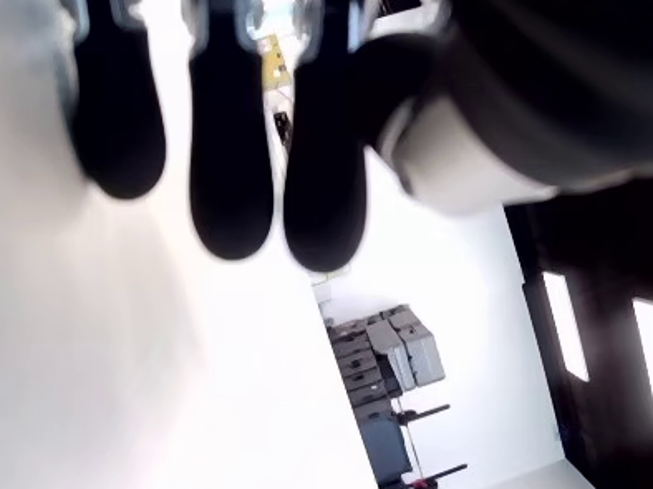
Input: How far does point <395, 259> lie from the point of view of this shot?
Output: Looks like 3.18 m.
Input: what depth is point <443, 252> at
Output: 3.21 m from the camera.
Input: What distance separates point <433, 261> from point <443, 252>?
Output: Looks like 0.06 m.
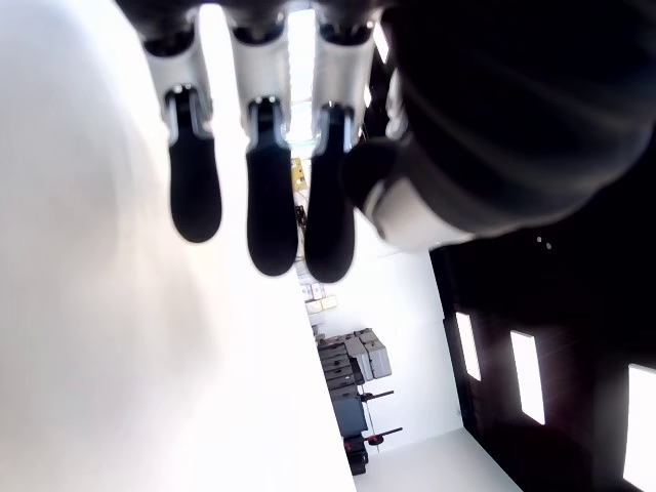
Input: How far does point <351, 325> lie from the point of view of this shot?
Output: Looks like 3.34 m.
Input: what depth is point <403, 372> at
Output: 3.38 m from the camera.
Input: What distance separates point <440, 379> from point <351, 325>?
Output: Looks like 0.93 m.
